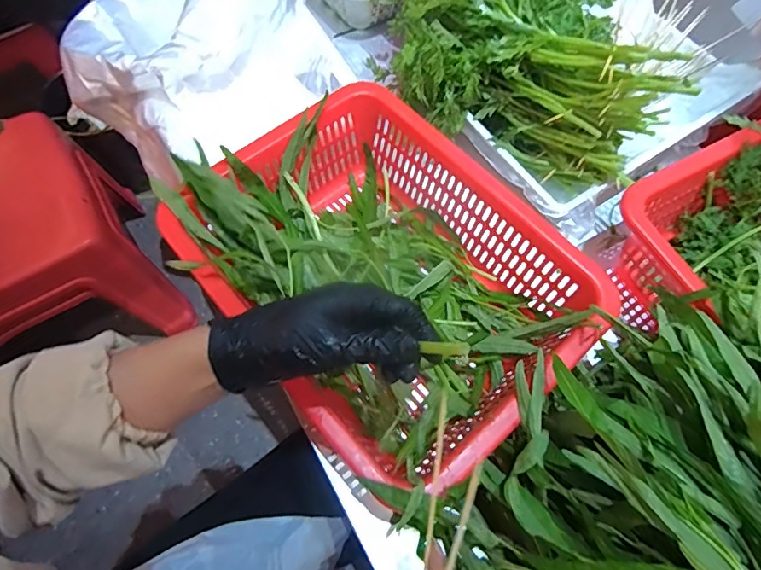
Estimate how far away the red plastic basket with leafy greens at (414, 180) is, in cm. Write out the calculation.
Edges: (240, 150), (518, 428)
Actual size ~ 37.3 cm
Apparent size = sqrt((518 - 240)**2 + (428 - 150)**2) = 393 px
Focal length ~ 490 px
Distance = focal length * actual size / apparent size = 490 * 37.3 / 393 = 46.5 cm
